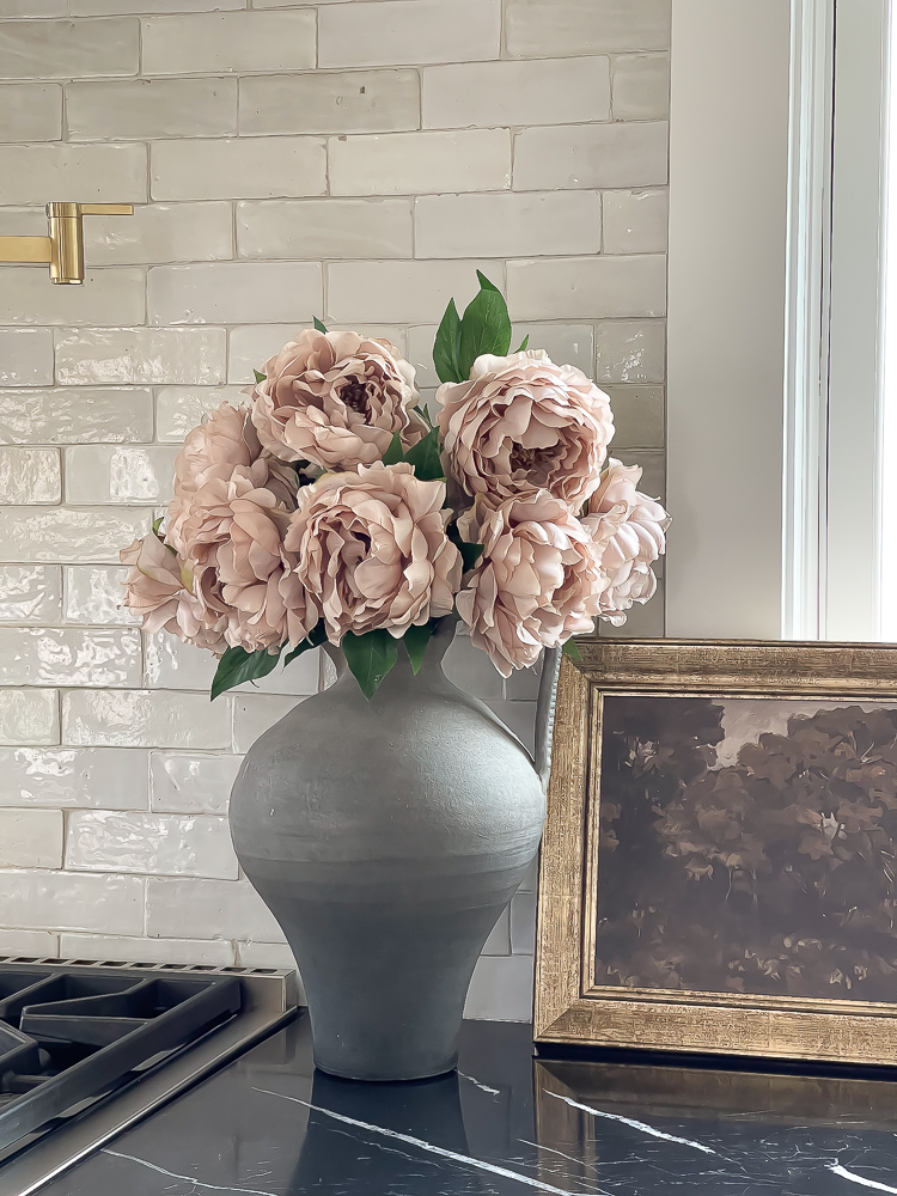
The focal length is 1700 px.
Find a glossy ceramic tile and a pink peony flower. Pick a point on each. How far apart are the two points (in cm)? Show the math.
Glossy ceramic tile: at (150, 844), depth ≈ 175.4 cm
Pink peony flower: at (248, 557), depth ≈ 136.9 cm
Offset across the image ≈ 32.2 cm
Depth offset = 175.4 - 136.9 = 38.5 cm
Straight-line distance = sqrt(offset across the image^2 + depth offset^2) = sqrt(32.2^2 + 38.5^2) = 50.2 cm
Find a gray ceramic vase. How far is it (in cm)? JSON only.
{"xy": [389, 856], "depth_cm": 139.8}
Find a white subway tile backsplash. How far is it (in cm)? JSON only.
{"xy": [517, 92], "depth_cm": 166.4}
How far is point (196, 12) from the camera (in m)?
1.722
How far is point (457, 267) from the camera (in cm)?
168.4
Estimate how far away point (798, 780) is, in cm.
155.7
